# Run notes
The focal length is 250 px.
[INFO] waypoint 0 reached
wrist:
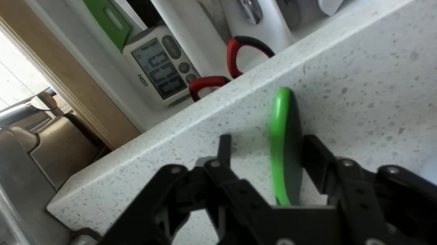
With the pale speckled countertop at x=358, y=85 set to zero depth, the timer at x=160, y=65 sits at 13 centimeters.
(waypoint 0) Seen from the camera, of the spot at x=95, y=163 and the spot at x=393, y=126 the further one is the spot at x=95, y=163.
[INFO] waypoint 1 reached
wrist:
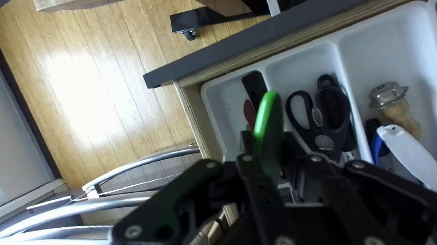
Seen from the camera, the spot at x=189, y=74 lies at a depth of 32 centimeters.
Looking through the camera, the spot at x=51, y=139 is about 172 centimeters away.
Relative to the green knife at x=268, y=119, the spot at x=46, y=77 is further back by 144 centimeters.
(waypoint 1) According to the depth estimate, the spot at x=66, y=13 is 142 centimeters from the camera.
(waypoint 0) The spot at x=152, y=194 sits 10 centimeters from the camera.
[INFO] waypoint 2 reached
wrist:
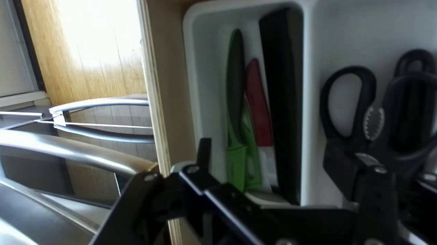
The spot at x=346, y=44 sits 19 centimeters from the camera.
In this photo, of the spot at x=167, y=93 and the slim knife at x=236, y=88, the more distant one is the slim knife at x=236, y=88.
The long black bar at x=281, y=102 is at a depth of 22 centimeters.
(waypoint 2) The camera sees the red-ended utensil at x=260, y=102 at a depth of 24 centimeters.
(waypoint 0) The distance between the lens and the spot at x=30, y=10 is 23 centimeters.
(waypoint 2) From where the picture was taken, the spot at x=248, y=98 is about 24 centimeters away.
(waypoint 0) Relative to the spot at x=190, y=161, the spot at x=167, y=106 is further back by 13 centimeters.
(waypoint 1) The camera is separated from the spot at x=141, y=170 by 152 centimeters.
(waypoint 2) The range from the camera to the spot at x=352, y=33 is 19 centimeters.
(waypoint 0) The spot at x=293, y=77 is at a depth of 15 centimeters.
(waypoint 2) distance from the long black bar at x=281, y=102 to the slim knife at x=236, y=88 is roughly 5 centimeters
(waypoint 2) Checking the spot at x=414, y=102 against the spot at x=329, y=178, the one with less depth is the spot at x=414, y=102.
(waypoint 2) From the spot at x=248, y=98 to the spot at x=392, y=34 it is 12 centimeters.
